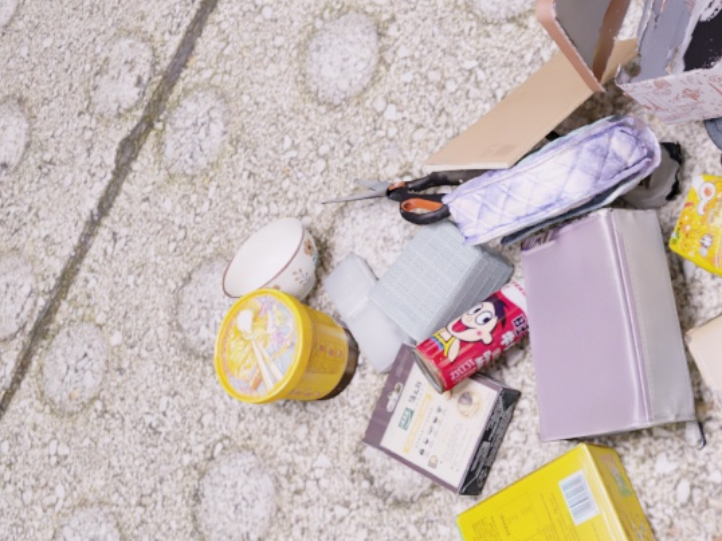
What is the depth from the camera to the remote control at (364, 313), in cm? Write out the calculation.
Opposite edges: (337, 263), (393, 362)
Actual size across the view ≈ 12.3 cm
Size in pixels = √((393 − 337)² + (362 − 263)²) = 114 px
Focal length ≈ 1230 px
Distance = focal length × actual size ÷ size in pixels = 1230 × 12.3 ÷ 114 = 132.7 cm
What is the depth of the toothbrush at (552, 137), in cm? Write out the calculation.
Opposite edges: (502, 169), (608, 115)
Actual size across the view ≈ 12.2 cm
Size in pixels = √((608 − 502)² + (169 − 115)²) = 119 px
Distance = focal length × actual size ÷ size in pixels = 1230 × 12.2 ÷ 119 = 126.1 cm
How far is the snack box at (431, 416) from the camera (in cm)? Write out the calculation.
Opposite edges: (378, 395), (500, 446)
Actual size across the view ≈ 13.2 cm
Size in pixels = √((500 − 378)² + (446 − 395)²) = 132 px
Distance = focal length × actual size ÷ size in pixels = 1230 × 13.2 ÷ 132 = 123.0 cm
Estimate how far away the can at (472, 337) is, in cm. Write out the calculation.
Opposite edges: (422, 369), (526, 298)
Actual size across the view ≈ 12.3 cm
Size in pixels = √((526 − 422)² + (369 − 298)²) = 126 px
Distance = focal length × actual size ÷ size in pixels = 1230 × 12.3 ÷ 126 = 120.1 cm
